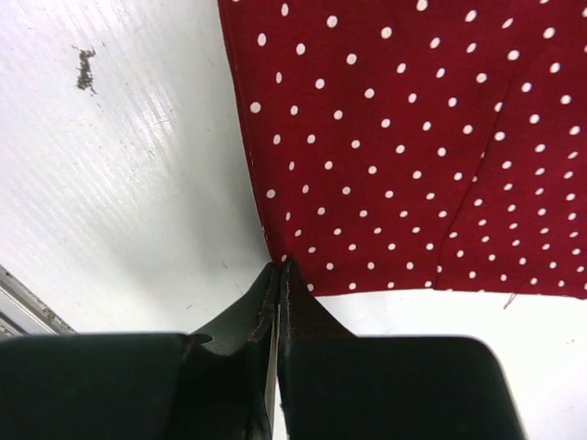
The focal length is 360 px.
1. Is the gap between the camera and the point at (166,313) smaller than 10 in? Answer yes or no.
Yes
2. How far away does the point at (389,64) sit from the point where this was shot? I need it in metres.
About 0.116 m.
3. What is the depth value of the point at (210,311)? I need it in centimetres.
The camera is 16.6 cm from the point at (210,311).
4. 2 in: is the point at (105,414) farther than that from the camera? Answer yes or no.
No
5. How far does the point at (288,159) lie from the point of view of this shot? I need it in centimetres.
12.9 cm.
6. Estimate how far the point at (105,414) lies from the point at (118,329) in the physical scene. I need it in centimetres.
About 15.2 cm, straight-line.
